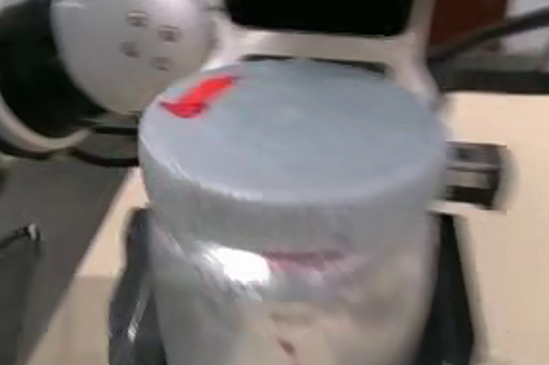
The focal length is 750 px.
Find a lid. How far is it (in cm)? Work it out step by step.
Location: (264, 155)
Opposite edges: (140, 157), (444, 157)
Span in the image = 444 - 140 = 304 px
Actual span ≈ 4.0 cm
Depth = focal length * actual span / span in the image = 750 * 4.0 / 304 = 9.9 cm
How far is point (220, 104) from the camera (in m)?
0.11
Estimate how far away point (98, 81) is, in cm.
26.0
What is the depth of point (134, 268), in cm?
12.0
